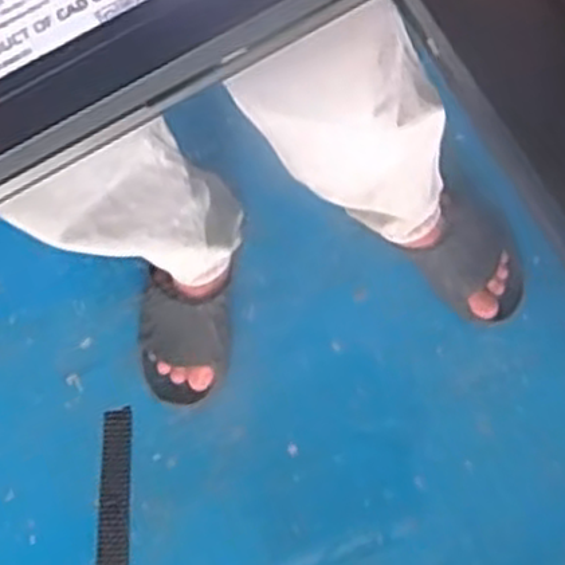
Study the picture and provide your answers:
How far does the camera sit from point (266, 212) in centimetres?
120.6

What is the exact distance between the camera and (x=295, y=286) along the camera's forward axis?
1202mm

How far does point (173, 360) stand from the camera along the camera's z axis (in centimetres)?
116.9

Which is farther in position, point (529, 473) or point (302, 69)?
point (529, 473)

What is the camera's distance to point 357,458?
1.17 metres

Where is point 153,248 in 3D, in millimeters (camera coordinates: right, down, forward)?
(-124, -32, 907)

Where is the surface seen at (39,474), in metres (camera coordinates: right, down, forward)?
(-0.301, 0.239, 1.179)

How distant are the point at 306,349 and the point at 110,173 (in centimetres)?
44.9

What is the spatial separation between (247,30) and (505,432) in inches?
36.09

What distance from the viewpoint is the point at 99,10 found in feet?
1.06

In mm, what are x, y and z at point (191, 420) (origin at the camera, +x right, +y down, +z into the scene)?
(-114, 174, 1180)

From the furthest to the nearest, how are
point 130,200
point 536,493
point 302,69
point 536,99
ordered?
point 536,493 > point 130,200 > point 302,69 > point 536,99

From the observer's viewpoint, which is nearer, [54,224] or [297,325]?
[54,224]

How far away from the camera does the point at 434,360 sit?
1180 mm

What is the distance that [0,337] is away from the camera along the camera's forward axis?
1.22 m

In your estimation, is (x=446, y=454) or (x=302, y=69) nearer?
(x=302, y=69)

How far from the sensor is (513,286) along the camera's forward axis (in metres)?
1.17

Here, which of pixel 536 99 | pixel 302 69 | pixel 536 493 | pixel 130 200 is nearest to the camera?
pixel 536 99

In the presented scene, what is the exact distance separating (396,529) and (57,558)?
1.367ft

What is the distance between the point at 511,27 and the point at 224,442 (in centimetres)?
92.8

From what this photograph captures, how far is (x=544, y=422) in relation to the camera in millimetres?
1142

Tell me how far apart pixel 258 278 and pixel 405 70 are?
45.3cm

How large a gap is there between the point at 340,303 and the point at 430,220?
17.0 cm
